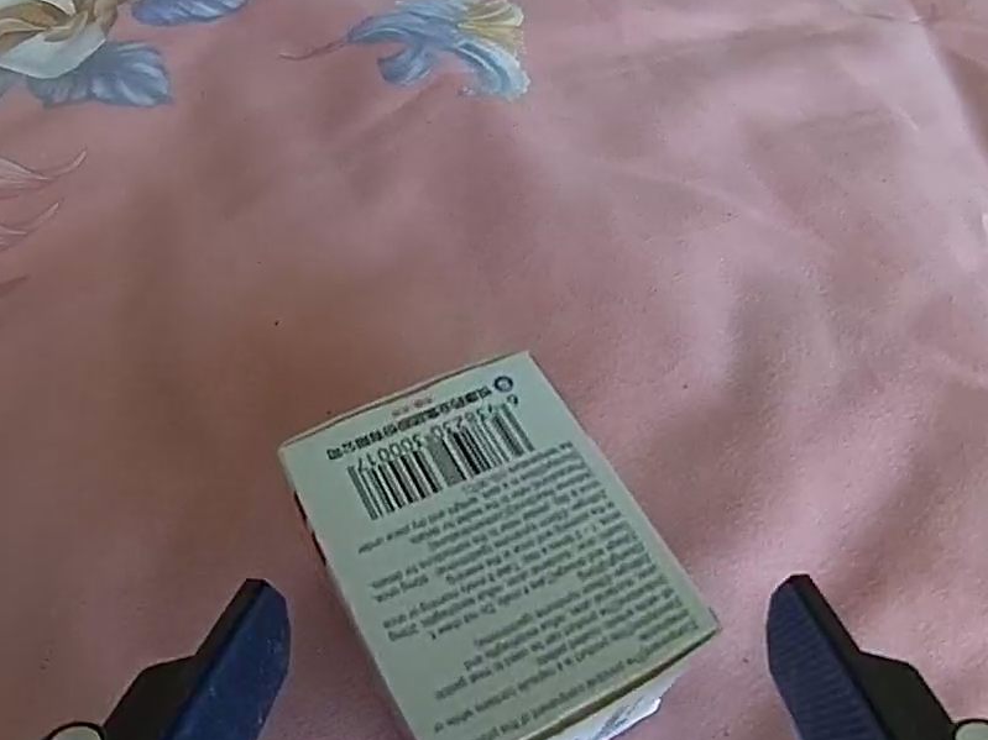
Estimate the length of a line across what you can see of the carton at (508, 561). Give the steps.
Actual span ≈ 4.2 cm
Edges: (359, 636), (633, 499)
Span in the image = √((633 - 359)² + (636 - 499)²) = 306 px
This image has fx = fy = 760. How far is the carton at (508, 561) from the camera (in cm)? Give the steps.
Distance from the camera = focal length × actual span / span in the image = 760 × 4.2 / 306 = 10.4 cm
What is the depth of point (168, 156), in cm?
20.3
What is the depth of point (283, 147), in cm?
20.2
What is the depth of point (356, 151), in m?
0.20
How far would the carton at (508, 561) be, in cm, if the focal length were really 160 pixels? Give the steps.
Distance from the camera = focal length × actual span / span in the image = 160 × 4.2 / 306 = 2.2 cm
